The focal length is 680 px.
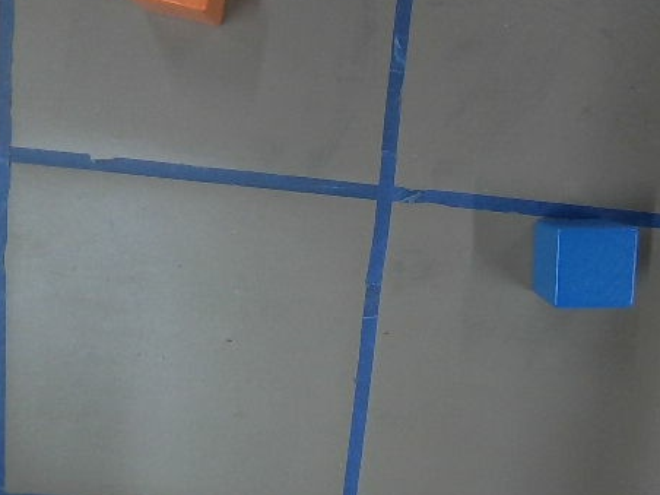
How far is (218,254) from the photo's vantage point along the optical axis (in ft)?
1.48

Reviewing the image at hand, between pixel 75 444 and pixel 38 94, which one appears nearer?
pixel 38 94

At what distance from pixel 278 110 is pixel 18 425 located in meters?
0.28

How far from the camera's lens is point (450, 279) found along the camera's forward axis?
17.77 inches

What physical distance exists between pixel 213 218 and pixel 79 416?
0.17m

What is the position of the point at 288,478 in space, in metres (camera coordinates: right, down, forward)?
(-0.029, 0.162, 0.472)

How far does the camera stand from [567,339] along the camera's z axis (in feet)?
1.50

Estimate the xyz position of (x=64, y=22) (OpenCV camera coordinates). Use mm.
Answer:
(-163, -138, 433)

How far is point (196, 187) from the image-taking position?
1.463 ft

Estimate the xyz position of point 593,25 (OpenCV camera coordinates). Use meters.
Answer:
(0.166, -0.140, 0.429)

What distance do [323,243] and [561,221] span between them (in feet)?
0.51

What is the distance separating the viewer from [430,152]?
441mm

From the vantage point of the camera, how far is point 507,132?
1.438 feet

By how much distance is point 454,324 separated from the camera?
456 mm

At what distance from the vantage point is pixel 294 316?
456 mm

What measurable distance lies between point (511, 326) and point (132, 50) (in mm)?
303

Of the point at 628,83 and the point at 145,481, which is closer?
the point at 628,83

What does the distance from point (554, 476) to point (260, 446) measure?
209 mm

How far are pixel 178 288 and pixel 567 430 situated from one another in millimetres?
285

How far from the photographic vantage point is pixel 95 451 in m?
0.47

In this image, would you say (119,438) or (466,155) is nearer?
(466,155)
